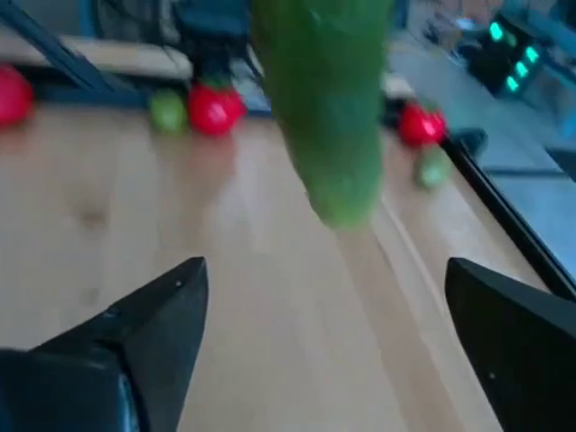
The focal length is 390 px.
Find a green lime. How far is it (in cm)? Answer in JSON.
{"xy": [166, 102], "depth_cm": 48.8}
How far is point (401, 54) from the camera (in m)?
3.518
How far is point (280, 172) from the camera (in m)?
0.495
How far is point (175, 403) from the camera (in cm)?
8.3
